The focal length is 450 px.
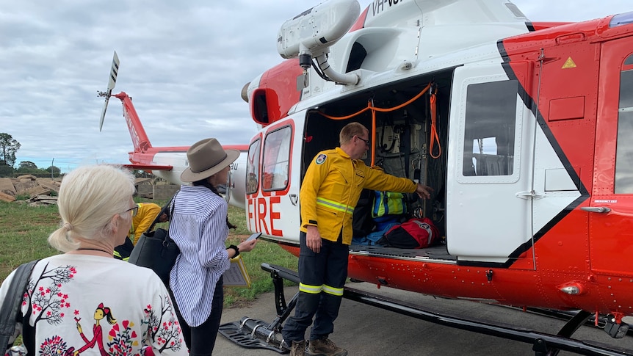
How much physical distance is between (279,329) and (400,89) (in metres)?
2.51

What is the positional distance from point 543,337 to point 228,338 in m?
2.74

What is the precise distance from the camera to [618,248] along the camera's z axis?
2.41 meters

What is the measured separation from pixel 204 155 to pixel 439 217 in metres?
2.62

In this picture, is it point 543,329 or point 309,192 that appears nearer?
point 309,192

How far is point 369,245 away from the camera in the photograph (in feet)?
13.6

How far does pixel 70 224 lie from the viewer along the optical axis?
4.50 ft

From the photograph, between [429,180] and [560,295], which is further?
[429,180]

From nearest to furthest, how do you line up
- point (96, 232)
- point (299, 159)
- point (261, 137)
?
point (96, 232)
point (299, 159)
point (261, 137)

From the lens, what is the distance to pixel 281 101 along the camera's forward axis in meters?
5.41

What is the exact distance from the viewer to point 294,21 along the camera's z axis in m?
3.75

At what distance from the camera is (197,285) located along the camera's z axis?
2.64 metres

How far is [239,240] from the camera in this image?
11352mm

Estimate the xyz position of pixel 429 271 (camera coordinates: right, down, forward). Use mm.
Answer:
(826, 684, 3307)

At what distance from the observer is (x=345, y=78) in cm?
385

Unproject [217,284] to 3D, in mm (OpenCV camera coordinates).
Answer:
(-602, 649, 2770)

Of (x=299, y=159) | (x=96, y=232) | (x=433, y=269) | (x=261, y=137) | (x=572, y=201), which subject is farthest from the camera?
(x=261, y=137)

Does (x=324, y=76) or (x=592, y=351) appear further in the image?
(x=324, y=76)

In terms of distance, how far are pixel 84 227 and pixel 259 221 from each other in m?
3.75

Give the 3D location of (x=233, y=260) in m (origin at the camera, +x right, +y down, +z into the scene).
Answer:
(-0.56, 0.56, 3.08)

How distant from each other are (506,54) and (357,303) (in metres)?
3.58

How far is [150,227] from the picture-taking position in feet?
9.77

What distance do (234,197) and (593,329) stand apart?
5.72m
